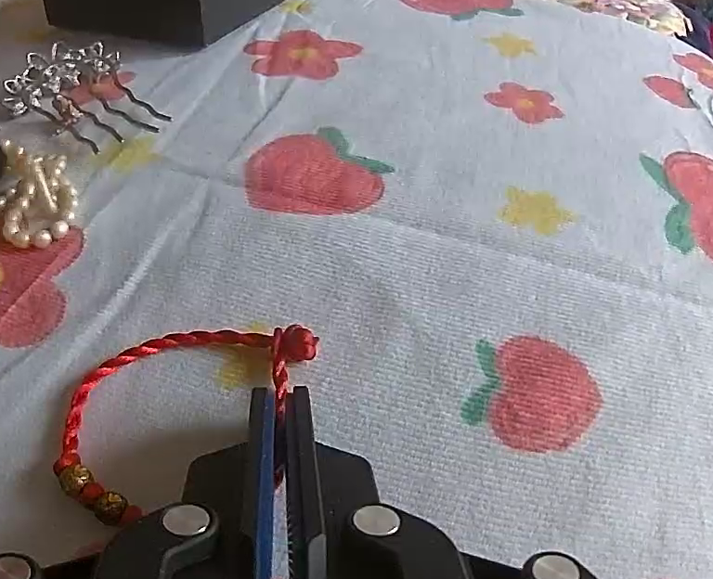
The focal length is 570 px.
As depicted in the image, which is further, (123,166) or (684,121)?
(684,121)

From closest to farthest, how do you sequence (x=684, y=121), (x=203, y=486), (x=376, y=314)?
(x=203, y=486), (x=376, y=314), (x=684, y=121)

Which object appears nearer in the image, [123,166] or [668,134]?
[123,166]

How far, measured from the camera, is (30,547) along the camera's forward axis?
101 mm

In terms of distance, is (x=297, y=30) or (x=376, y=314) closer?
(x=376, y=314)

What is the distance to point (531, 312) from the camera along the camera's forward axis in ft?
0.514

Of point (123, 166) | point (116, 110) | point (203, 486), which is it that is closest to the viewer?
point (203, 486)

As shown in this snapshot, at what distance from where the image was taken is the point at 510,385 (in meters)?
0.140

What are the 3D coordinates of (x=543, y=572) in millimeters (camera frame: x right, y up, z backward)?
(27, -39, -69)

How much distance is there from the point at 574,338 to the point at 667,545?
0.063 metres

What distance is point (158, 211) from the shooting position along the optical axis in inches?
6.96

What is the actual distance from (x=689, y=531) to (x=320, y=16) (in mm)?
294

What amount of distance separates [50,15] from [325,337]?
0.279 metres

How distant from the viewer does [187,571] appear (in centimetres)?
7.0

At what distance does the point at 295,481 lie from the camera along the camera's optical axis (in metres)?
0.091

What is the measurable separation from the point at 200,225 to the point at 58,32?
0.705ft

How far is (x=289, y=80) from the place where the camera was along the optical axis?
0.239 m

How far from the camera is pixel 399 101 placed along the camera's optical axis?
0.229 metres

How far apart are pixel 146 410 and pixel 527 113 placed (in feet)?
0.631

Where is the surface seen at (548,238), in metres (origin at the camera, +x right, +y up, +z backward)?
(0.062, 0.016, -0.178)

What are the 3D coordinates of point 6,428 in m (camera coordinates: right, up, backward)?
(-0.086, -0.036, -0.120)

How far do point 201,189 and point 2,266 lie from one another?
72 millimetres

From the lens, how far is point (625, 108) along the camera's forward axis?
0.801 feet
